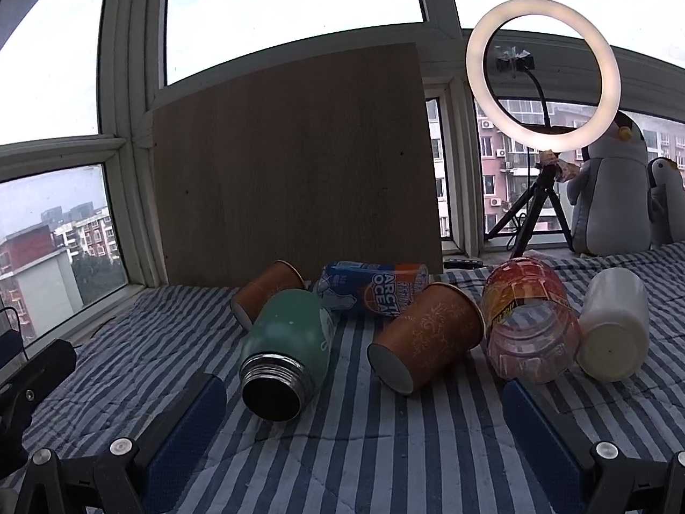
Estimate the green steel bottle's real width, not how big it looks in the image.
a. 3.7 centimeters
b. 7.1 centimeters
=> b
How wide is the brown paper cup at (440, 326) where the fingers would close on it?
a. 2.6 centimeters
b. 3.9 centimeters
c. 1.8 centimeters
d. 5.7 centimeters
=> d
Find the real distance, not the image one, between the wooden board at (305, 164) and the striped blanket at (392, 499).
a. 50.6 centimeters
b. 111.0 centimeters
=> a
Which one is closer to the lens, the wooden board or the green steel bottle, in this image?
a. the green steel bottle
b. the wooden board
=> a
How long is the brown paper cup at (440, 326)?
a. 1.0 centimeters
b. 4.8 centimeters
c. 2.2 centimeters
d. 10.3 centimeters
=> d
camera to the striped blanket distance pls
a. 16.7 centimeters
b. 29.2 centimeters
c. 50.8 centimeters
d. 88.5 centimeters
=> a
